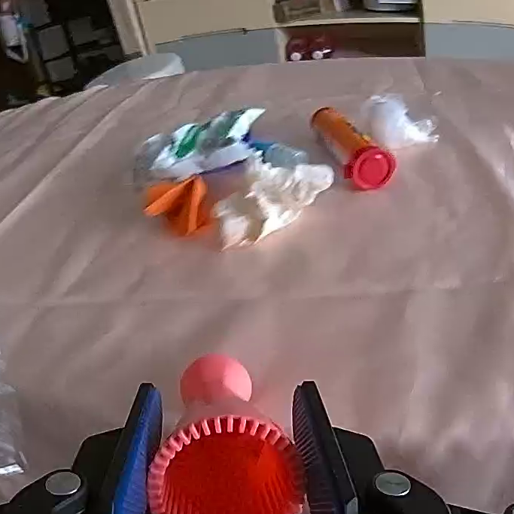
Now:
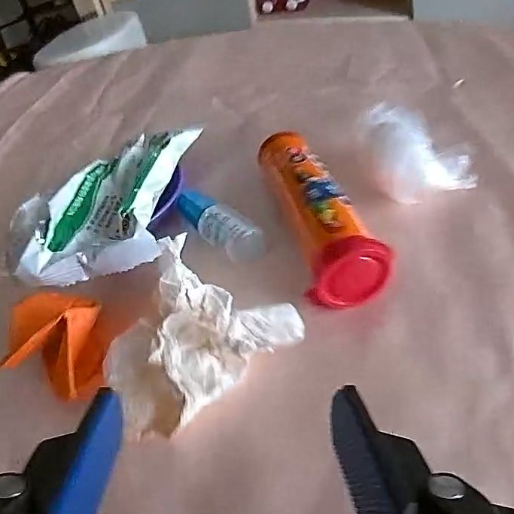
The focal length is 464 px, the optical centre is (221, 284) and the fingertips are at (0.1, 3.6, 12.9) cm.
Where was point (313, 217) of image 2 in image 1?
[349, 138]
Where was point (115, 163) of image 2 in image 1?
[208, 124]
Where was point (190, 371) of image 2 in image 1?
[269, 206]
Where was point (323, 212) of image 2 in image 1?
[354, 136]
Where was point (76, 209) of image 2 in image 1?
[188, 140]
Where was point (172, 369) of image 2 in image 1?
[260, 202]
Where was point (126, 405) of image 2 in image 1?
[230, 225]
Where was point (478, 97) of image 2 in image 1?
[450, 100]
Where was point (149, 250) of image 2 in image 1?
[243, 152]
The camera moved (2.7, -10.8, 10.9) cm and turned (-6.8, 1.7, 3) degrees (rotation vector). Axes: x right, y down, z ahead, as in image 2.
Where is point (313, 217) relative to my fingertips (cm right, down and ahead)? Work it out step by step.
In image 1: (349, 138)
Lens distortion: too large to triangulate
Depth ≈ 17.6 cm
Right of the camera = (x - centre x) · depth / focal length = (313 - 221) · 17.6 / 464 = 3.5 cm
Down from the camera = (y - centre y) · depth / focal length = (217 - 284) · 17.6 / 464 = -2.5 cm
Offset = (right, down, depth) - fingertips = (3.5, -2.5, 17.6) - (0.1, 3.6, 12.9) = (3.4, -6.1, 4.7) cm
If I closed now, would that point be between the fingertips? no
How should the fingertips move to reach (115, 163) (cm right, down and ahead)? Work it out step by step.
In image 1: (208, 124)
Lens distortion: small
With the camera's turn undone = (208, 124) rotated by (6.8, -1.7, -3) degrees = (183, 60)
Parallax in y = 60 - 163 = -103 px
Pixels from centre = 60 - 284 = -224 px
Depth = (focal length · move down - pixels from centre · move ahead) / parallax = (464 · (-10.8) - (-224) · 10.9) / (-103) = (-5011.2 - (-2441.6)) / (-103) = -2569.6 / (-103) = 24.9 cm
Right of the camera ≈ -6.0 cm
Down from the camera ≈ -6.8 cm
Offset = (right, down, depth) - fingertips = (-6.0, -6.8, 24.9) - (0.1, 3.6, 12.9) = (-6.1, -10.4, 12.0) cm
If I closed now, would that point be between the fingertips? no
